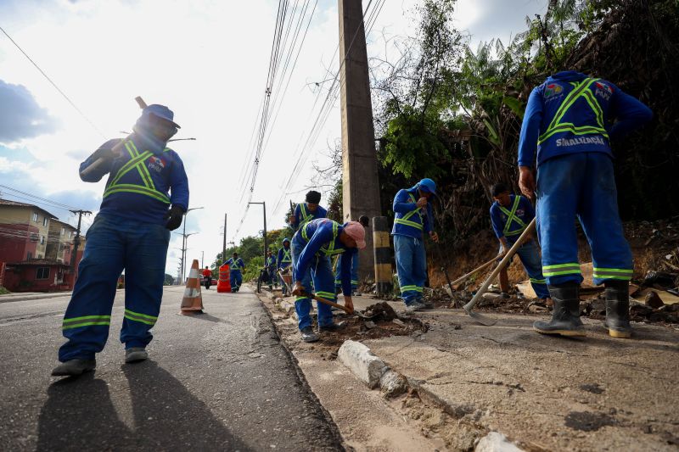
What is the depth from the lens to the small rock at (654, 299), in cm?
353.9
